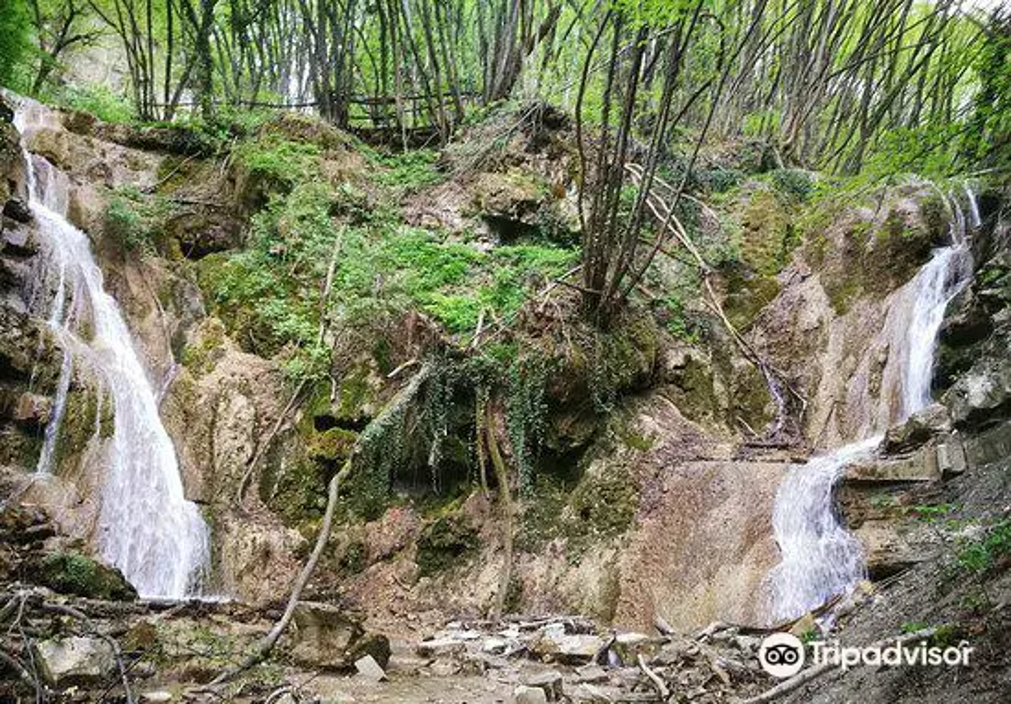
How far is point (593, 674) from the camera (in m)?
5.385
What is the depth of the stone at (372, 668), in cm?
524.6
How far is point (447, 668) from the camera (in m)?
5.711
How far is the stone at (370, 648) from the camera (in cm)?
547.7
